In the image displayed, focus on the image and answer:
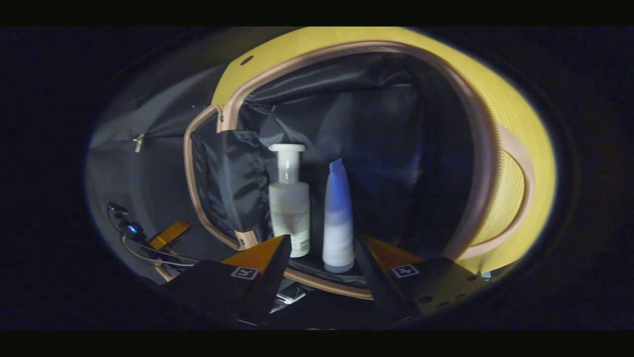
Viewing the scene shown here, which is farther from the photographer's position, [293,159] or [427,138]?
[293,159]

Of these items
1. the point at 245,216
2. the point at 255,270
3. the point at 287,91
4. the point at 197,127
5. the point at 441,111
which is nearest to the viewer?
the point at 255,270

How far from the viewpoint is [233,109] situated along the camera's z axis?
0.169 metres

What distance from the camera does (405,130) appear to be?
0.402 ft

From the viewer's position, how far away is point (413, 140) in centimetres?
12.2

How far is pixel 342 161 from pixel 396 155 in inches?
2.17

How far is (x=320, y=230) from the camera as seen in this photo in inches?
7.71

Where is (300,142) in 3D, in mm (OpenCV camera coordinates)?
(-20, -54, 179)

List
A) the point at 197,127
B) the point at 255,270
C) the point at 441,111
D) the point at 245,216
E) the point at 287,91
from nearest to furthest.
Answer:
the point at 255,270 → the point at 441,111 → the point at 287,91 → the point at 245,216 → the point at 197,127

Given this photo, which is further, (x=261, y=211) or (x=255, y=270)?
(x=261, y=211)

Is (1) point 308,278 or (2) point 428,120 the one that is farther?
(1) point 308,278

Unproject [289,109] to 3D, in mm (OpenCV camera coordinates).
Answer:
(-36, -105, 176)

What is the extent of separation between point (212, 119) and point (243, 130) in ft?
0.326

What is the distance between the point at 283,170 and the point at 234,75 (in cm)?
34.8

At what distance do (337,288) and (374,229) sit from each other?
0.103 metres

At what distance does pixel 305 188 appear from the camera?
179mm

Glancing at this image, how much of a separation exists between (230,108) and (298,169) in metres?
0.137

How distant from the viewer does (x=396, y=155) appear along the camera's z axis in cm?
13.3

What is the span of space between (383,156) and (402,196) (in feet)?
0.160

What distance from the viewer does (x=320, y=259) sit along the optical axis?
0.193 metres

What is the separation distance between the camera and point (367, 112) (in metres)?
0.132

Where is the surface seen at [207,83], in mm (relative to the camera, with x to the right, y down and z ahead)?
(-325, -329, 280)

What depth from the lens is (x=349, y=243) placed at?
0.154 m
